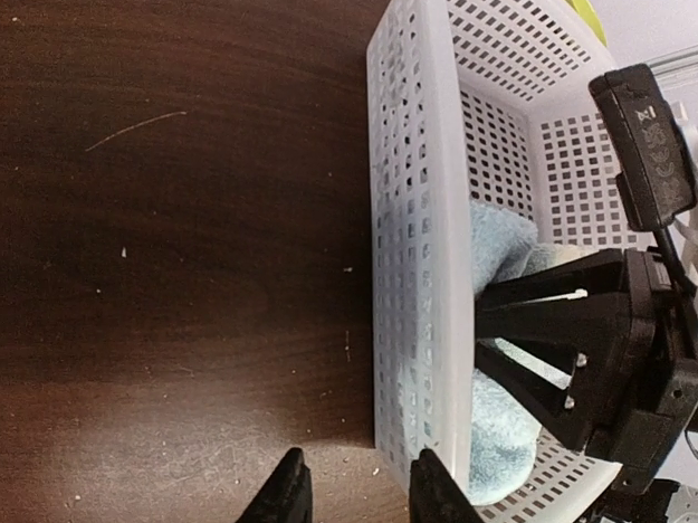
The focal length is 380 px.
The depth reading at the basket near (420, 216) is 5.3 inches.
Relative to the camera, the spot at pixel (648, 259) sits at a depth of 5.2 inches.
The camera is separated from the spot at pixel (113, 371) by 5.8 inches.
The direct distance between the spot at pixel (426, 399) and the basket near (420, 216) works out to 2.6 inches.
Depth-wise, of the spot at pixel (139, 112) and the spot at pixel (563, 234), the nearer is the spot at pixel (139, 112).
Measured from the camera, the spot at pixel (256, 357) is 7.3 inches away.
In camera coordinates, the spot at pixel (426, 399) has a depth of 5.0 inches.
